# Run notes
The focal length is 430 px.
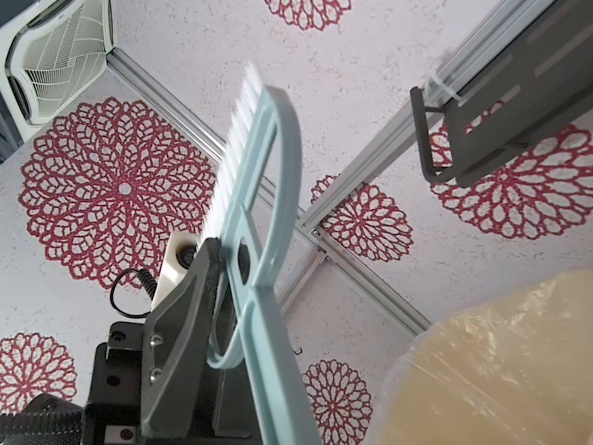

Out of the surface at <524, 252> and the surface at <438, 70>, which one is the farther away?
the surface at <524, 252>
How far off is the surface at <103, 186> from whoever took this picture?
804 mm
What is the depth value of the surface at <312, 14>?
579 mm
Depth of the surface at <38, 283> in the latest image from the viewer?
707 mm
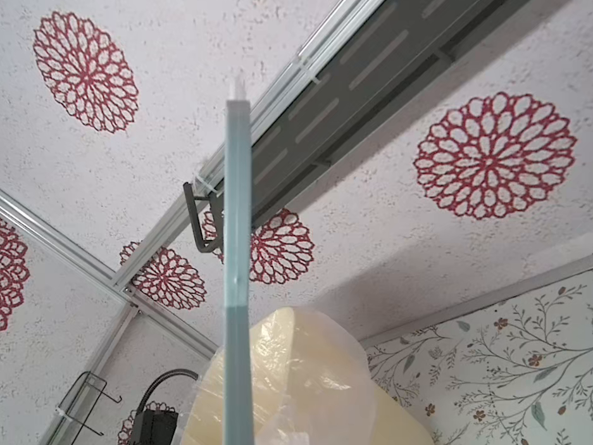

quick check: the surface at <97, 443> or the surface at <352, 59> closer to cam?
the surface at <352, 59>
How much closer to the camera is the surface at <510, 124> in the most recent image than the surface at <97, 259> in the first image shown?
219 mm
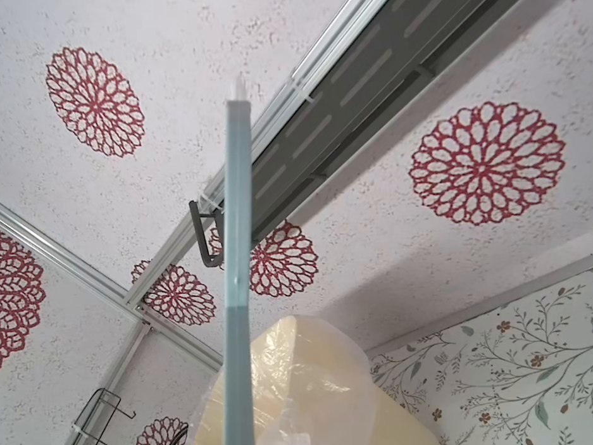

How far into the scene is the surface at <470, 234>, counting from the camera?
650 mm
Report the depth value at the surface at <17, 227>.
887 mm
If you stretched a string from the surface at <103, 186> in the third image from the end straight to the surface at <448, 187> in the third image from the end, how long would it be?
614 mm
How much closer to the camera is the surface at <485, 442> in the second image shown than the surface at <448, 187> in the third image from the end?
143 mm
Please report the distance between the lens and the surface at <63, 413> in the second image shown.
746 mm
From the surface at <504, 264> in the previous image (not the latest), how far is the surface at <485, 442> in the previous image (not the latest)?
248 mm
